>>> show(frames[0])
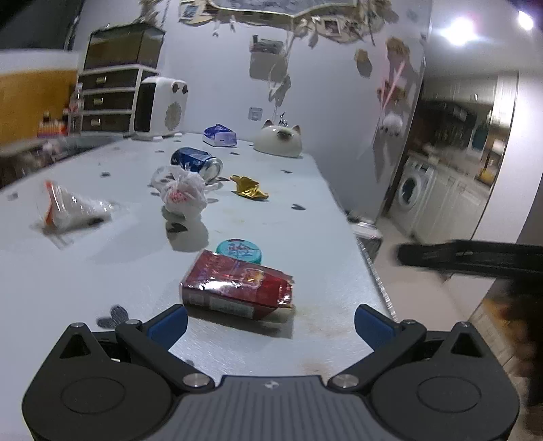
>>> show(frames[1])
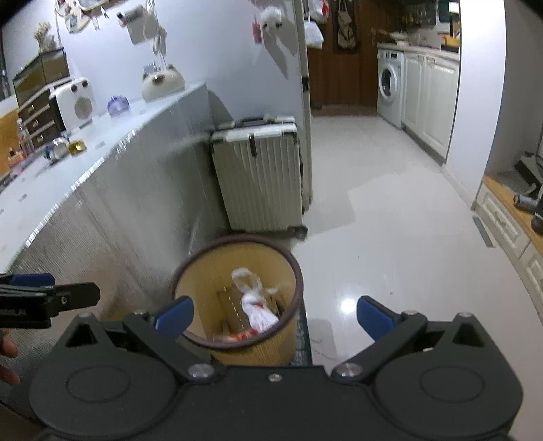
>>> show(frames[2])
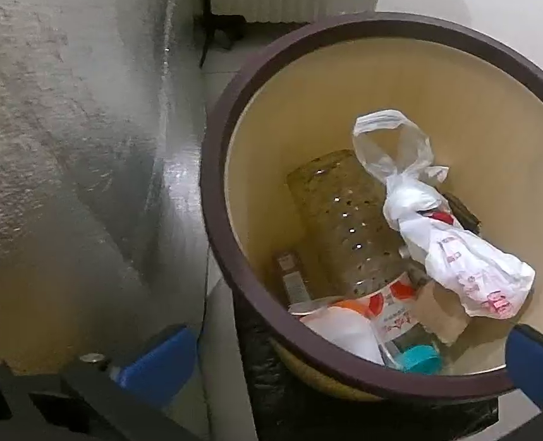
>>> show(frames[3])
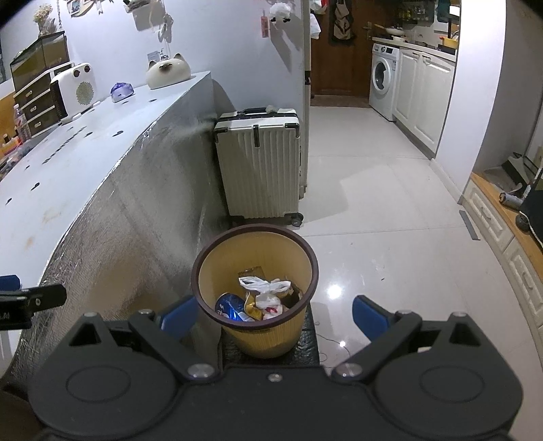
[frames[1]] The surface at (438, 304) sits 85.9 cm from the camera.
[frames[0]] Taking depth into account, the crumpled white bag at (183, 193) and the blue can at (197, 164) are 18.5 cm apart.
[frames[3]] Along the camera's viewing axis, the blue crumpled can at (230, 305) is 52.6 cm out.
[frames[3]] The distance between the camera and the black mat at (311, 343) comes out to 63.3 cm.
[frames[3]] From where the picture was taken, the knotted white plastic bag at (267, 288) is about 53.8 cm away.
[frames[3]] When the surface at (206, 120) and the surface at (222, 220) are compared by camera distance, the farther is the surface at (222, 220).
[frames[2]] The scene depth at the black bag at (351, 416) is 43.0 cm.
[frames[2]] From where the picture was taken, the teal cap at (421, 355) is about 35.1 cm away.
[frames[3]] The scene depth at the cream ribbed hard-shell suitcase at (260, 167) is 103.1 cm.
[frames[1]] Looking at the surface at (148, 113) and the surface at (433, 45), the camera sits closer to the surface at (148, 113).
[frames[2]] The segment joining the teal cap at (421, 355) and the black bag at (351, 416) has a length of 12.3 cm.
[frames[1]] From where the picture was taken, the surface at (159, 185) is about 55.0 cm away.
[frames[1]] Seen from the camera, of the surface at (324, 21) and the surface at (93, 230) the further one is the surface at (324, 21).
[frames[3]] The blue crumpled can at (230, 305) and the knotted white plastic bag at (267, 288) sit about 9.0 cm from each other.
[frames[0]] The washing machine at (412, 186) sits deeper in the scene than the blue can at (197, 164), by 212.6 cm.
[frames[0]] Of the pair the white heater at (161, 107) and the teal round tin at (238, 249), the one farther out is the white heater.
